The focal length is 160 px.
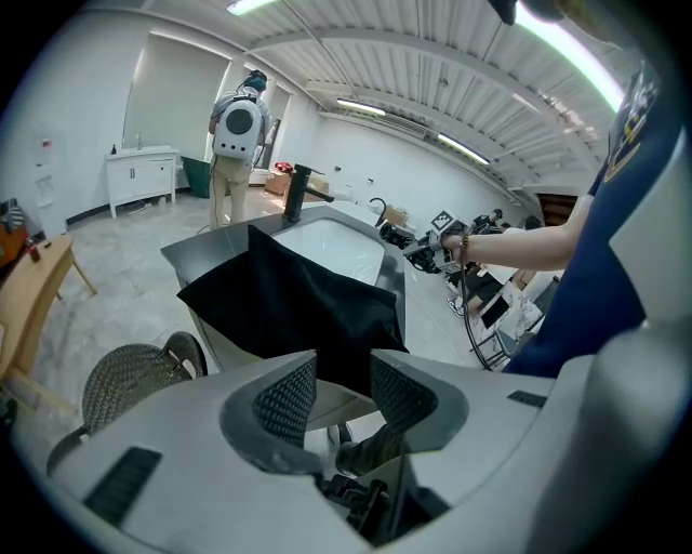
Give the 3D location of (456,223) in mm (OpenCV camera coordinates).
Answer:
(302, -134, 374)

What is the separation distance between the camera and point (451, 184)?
146.16 inches

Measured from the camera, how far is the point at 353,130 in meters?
3.934

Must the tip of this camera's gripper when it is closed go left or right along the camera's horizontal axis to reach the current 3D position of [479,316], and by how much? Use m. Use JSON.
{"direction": "right", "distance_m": 2.131}

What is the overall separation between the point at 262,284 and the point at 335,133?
19.102 feet

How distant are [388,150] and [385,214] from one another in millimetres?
1928

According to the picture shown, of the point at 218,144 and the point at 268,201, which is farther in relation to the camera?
the point at 268,201

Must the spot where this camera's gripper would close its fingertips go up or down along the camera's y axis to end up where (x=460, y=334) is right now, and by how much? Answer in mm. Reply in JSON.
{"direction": "down", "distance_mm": 718}

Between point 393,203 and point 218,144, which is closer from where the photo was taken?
point 218,144

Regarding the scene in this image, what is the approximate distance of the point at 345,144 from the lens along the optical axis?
4184 mm

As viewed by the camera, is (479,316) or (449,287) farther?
(449,287)

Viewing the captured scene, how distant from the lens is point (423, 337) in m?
1.484

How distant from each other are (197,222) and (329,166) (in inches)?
169.72

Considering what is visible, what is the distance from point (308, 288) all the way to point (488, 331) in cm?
278.5

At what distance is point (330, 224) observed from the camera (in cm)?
68.9

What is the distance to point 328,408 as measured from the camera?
28.8cm

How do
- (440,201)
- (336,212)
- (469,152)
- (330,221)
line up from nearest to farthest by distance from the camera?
1. (330,221)
2. (336,212)
3. (469,152)
4. (440,201)

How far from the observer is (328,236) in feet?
1.934

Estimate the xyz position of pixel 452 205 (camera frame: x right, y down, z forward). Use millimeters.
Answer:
(3074, -1941, 3911)

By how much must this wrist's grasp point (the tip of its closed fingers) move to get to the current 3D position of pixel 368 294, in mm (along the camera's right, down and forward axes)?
(38, -13, 197)

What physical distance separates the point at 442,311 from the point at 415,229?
9.433 ft

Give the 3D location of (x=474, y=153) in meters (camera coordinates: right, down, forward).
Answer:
(2.763, -2.559, 2.419)

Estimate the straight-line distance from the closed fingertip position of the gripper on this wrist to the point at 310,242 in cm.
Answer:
43.4

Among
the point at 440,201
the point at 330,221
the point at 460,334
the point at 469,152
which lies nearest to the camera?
the point at 330,221

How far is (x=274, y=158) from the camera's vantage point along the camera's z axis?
12.220ft

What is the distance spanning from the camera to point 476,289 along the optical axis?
1.897 metres

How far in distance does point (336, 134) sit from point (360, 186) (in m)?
1.852
